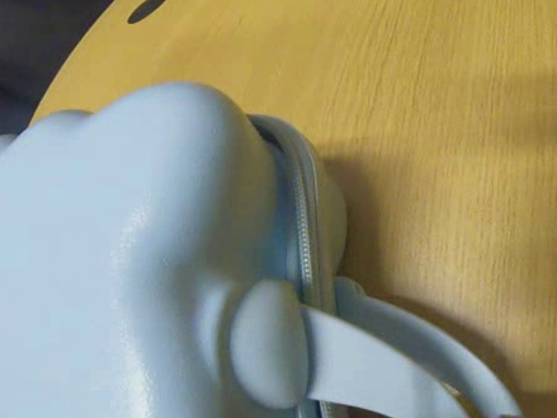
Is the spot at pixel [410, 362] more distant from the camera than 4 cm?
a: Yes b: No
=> a: Yes
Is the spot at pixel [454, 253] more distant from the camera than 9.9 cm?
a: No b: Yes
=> b: Yes
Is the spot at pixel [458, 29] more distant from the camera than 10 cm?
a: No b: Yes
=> b: Yes
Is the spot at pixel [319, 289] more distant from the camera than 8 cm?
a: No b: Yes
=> b: Yes
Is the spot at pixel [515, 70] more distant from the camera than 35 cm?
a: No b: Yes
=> a: No
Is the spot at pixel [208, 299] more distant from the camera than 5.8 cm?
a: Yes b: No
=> a: Yes
